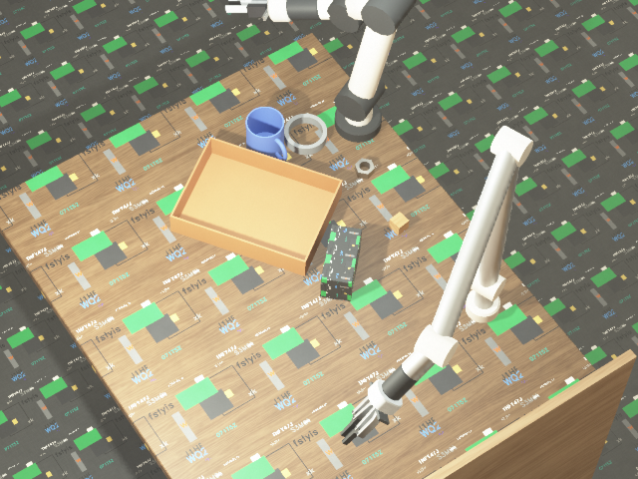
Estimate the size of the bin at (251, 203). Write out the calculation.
True span ~ 32.2 cm
Opposite edges: (187, 182), (325, 229)
Span in the image = sqrt((325 - 187)**2 + (229 - 182)**2) = 146 px
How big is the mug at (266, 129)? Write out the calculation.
True span ~ 10.5 cm
Opposite edges: (266, 107), (266, 155)
Span in the image = 155 - 107 = 48 px
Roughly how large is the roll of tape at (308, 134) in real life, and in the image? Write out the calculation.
True span ~ 9.2 cm
Opposite edges: (284, 134), (326, 134)
Span in the image = 326 - 284 = 42 px
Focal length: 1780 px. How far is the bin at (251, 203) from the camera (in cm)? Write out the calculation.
Distance = focal length * true span / span in the image = 1780 * 32.2 / 146 = 392.6 cm
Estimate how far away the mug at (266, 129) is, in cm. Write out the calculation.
Distance = focal length * true span / span in the image = 1780 * 10.5 / 48 = 389.4 cm
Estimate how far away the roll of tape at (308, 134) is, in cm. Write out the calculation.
Distance = focal length * true span / span in the image = 1780 * 9.2 / 42 = 389.9 cm
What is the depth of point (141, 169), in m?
3.891
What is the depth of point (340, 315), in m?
3.708
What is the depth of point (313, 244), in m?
3.733
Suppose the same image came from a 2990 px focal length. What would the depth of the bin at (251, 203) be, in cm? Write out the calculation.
Distance = focal length * true span / span in the image = 2990 * 32.2 / 146 = 659.4 cm
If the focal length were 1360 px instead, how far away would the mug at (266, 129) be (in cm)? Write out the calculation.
Distance = focal length * true span / span in the image = 1360 * 10.5 / 48 = 297.5 cm
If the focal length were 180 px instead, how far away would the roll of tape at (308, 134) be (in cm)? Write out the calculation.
Distance = focal length * true span / span in the image = 180 * 9.2 / 42 = 39.4 cm
